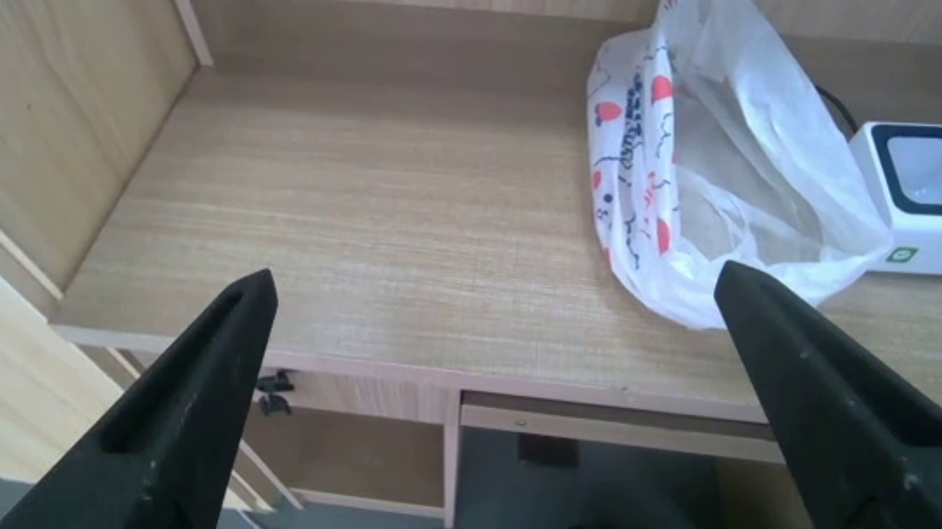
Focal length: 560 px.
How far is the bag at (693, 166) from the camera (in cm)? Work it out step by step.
True size ~ 20.5 cm
Opposite edges: (594, 214), (825, 105)
Apparent size = sqrt((825 - 594)**2 + (214 - 105)**2) = 255 px
Depth = focal length * true size / apparent size = 560 * 20.5 / 255 = 45.0 cm
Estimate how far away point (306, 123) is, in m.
0.543
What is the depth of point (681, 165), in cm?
50.5
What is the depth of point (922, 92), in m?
0.601
